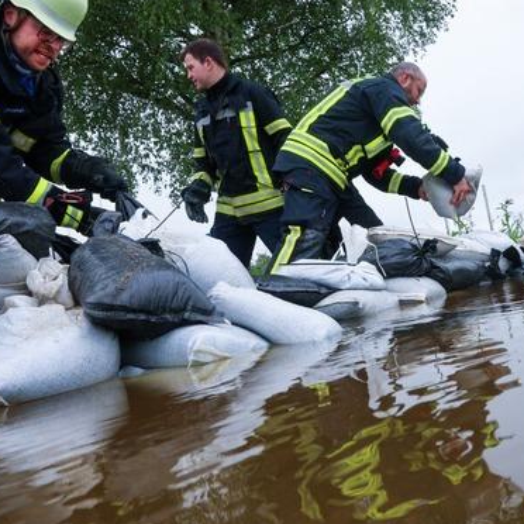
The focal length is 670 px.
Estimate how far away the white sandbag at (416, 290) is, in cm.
399.4
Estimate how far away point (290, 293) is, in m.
3.352
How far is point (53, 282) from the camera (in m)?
2.528
